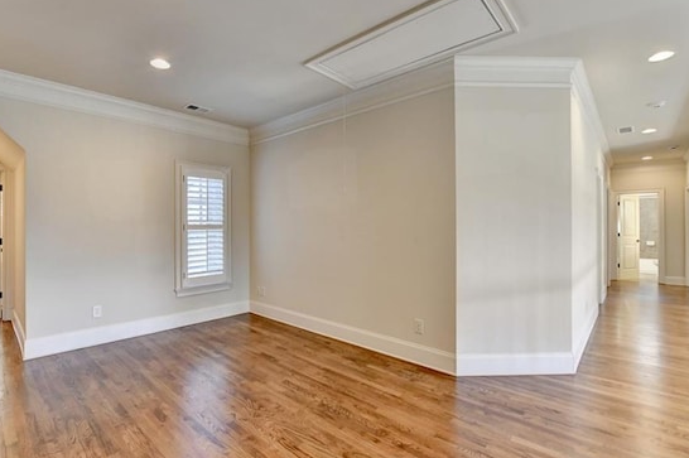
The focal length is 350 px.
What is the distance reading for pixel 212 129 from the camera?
4.80m

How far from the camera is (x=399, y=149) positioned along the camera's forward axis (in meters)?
3.47

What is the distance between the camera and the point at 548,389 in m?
2.78

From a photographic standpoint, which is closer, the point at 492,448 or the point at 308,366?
the point at 492,448

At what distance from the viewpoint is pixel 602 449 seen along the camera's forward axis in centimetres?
203

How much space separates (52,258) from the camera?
3517 millimetres

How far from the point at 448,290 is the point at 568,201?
125cm

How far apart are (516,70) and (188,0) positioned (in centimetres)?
256

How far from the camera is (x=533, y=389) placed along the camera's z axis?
9.12 feet

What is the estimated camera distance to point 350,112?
390cm

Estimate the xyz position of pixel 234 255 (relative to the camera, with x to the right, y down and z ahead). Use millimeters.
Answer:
(-1603, 384, 5078)

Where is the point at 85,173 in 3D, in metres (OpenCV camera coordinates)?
(-2.78, -0.59, 3.74)

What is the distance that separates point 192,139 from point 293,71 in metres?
2.10

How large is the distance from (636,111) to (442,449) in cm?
470

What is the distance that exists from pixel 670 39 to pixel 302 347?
4079 millimetres

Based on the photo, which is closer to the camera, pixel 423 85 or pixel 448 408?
pixel 448 408

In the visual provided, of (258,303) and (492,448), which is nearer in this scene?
(492,448)

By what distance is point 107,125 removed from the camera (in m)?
3.89

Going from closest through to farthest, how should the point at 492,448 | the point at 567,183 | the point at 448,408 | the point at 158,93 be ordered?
the point at 492,448 → the point at 448,408 → the point at 567,183 → the point at 158,93

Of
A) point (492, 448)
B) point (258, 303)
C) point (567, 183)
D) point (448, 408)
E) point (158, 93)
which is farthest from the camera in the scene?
point (258, 303)

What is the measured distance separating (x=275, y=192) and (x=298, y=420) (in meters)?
3.15

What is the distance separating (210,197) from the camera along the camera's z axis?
4771 mm

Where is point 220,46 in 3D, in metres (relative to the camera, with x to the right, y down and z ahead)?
(-0.97, -1.42, 2.74)
